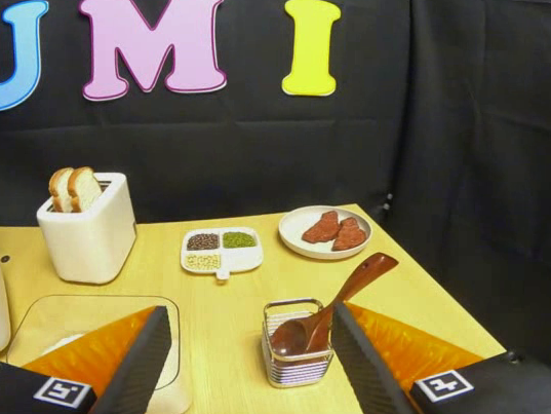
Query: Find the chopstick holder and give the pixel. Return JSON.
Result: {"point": [299, 365]}
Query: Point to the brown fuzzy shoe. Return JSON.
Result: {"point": null}
